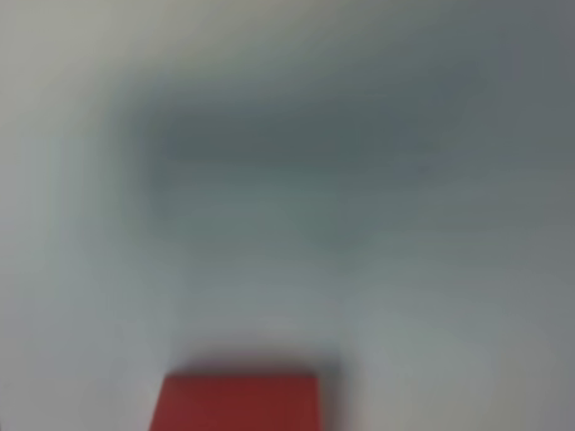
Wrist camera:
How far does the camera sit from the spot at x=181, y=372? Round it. Roughly 0.19 m from the viewpoint.
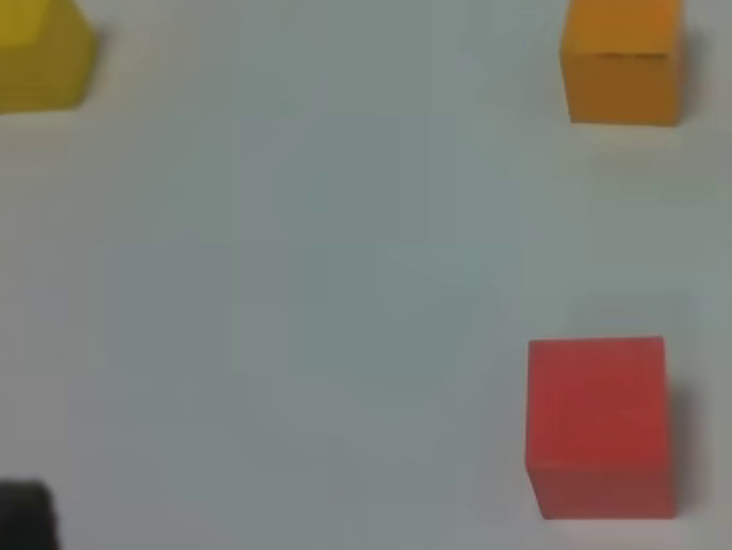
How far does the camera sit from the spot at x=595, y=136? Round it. Roughly 0.46 m from the viewpoint.
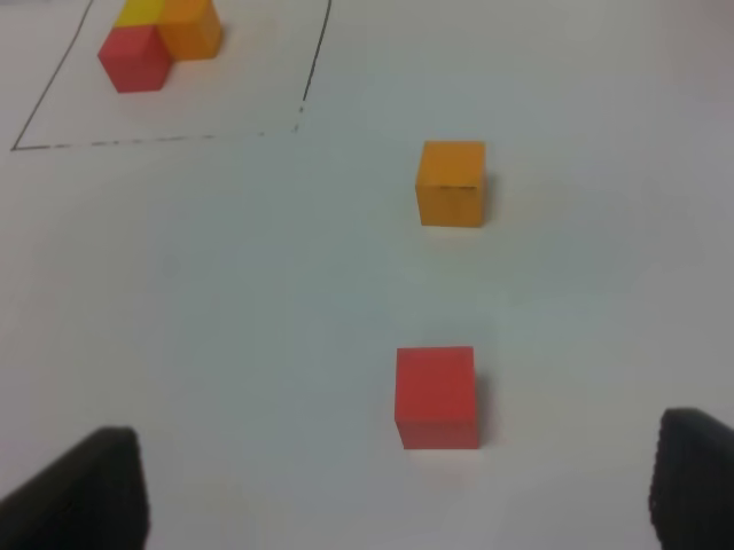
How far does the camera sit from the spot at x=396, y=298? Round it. Roughly 0.44 m from the viewpoint.
